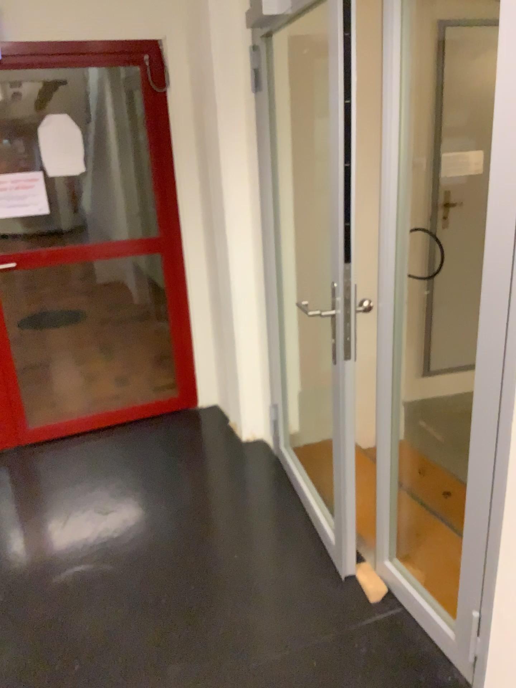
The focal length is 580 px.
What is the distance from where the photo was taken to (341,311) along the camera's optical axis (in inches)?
74.3

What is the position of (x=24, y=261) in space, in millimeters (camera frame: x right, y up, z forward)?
(-1247, 406, 3104)

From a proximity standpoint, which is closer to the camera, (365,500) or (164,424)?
(365,500)

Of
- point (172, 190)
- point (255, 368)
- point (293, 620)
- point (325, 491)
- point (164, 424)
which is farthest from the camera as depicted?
point (164, 424)

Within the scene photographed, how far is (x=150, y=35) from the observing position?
2.97 m

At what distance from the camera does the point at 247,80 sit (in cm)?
254

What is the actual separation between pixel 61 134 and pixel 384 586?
2589 mm

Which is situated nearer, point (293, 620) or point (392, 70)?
point (392, 70)

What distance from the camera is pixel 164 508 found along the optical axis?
8.79 feet

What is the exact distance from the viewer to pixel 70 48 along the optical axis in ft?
9.31

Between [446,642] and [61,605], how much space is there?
136cm

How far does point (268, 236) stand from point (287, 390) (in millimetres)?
840

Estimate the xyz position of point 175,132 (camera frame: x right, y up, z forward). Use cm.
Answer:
(-45, 112, 317)

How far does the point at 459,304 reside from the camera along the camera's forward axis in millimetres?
3814

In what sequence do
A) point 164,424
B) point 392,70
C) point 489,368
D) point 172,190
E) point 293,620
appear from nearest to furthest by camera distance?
point 489,368
point 392,70
point 293,620
point 172,190
point 164,424

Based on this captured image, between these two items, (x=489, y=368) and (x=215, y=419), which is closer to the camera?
(x=489, y=368)

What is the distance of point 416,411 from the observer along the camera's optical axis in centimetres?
399

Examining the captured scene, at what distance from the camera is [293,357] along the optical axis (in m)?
3.00

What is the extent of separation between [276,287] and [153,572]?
139 centimetres

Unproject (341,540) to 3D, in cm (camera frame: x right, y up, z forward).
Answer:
(31, -75, 214)

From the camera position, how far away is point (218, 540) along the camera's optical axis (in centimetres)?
244

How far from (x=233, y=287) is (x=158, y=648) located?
5.39 ft

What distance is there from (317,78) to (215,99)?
0.47m
